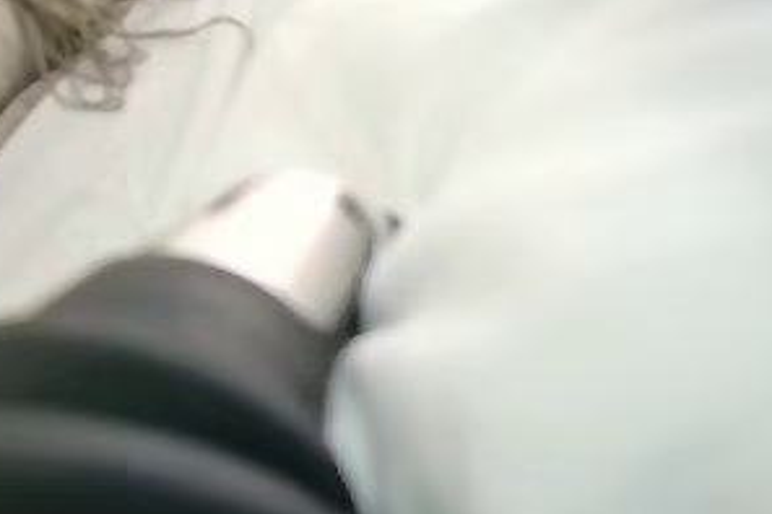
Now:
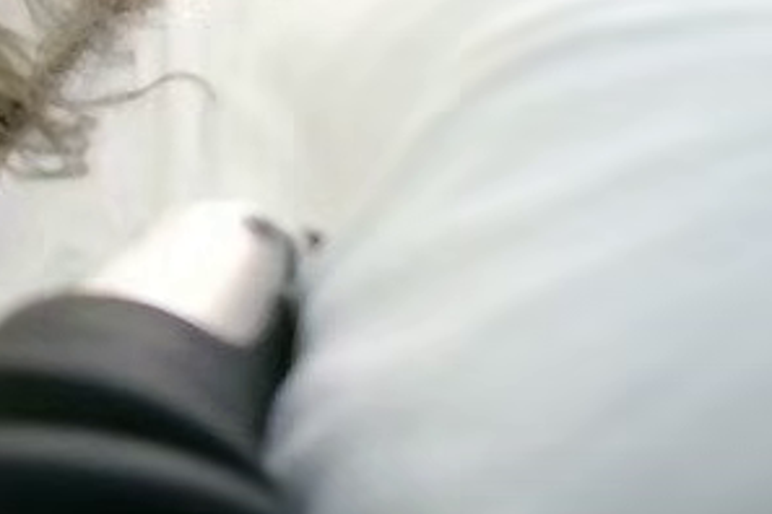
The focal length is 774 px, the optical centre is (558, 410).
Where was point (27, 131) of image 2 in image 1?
[81, 58]
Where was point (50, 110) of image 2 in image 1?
[106, 40]
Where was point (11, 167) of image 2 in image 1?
[58, 94]
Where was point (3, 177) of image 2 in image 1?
[48, 104]
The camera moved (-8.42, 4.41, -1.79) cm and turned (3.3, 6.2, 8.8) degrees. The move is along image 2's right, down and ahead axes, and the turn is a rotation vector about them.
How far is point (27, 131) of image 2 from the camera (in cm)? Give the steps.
Match in image 1: (81, 58)
Lens distortion: small
Corrected for the turn = (81, 58) rotated by (-3.3, -6.2, -8.8) degrees = (-80, 172)
Disparity in x = -80 - 27 = -107 px
Pixels from centre = -80 - 558 = -638 px
Depth = (focal length * move right - pixels from centre * move ahead) / disparity = (774 * (-8.42) - (-638) * (-1.79)) / (-107) = (-6517.08 - 1142.02) / (-107) = -7659.1 / (-107) = 71.6 cm
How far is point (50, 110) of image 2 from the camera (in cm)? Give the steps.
Match in image 1: (106, 40)
Lens distortion: small
Corrected for the turn = (106, 40) rotated by (-3.3, -6.2, -8.8) degrees = (-54, 150)
Disparity in x = -54 - 50 = -104 px
Pixels from centre = -54 - 558 = -612 px
Depth = (focal length * move right - pixels from centre * move ahead) / disparity = (774 * (-8.42) - (-612) * (-1.79)) / (-104) = (-6517.08 - 1095.48) / (-104) = -7612.56 / (-104) = 73.2 cm
